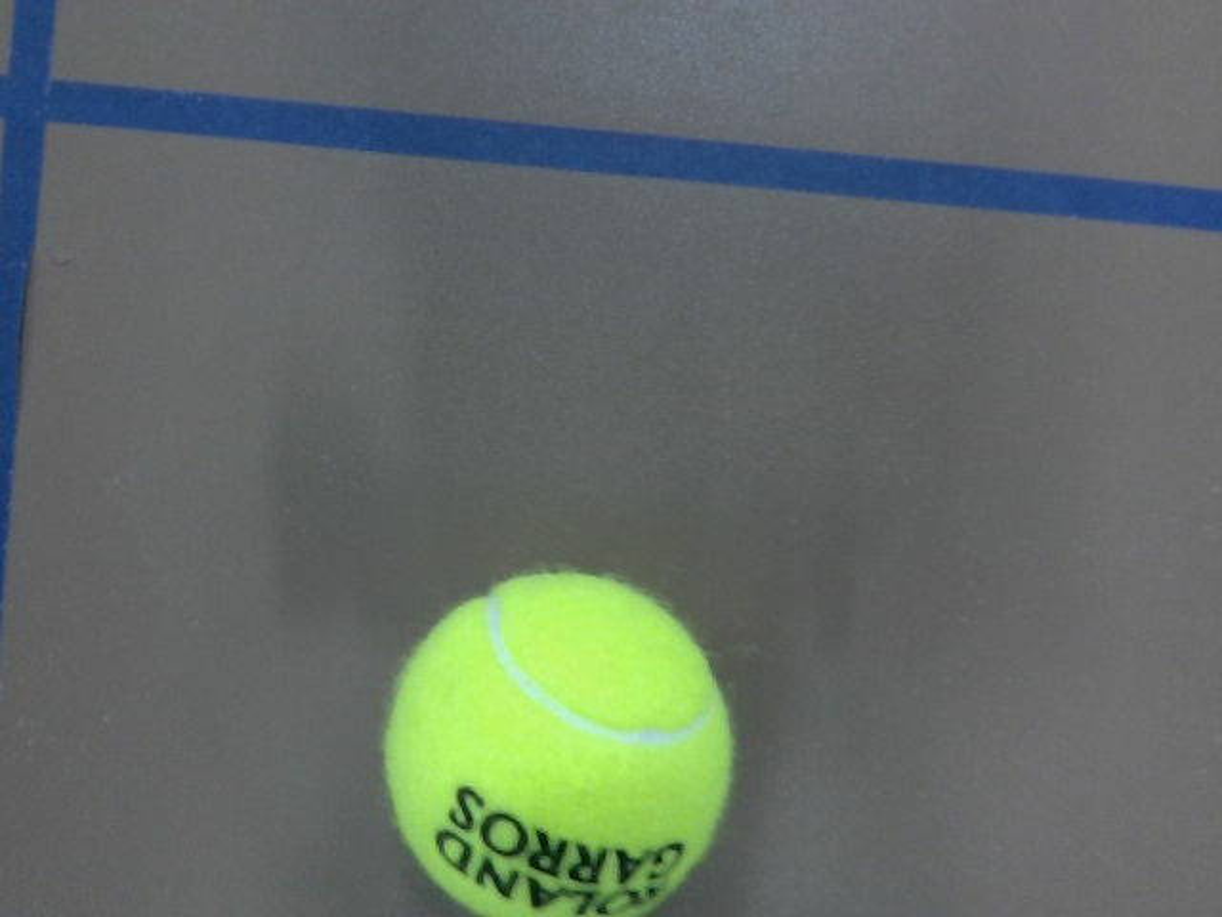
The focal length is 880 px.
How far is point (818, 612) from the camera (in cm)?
22.0
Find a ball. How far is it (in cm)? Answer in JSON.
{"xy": [562, 744], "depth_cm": 15.3}
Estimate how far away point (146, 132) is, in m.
0.214
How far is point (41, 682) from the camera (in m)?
0.218
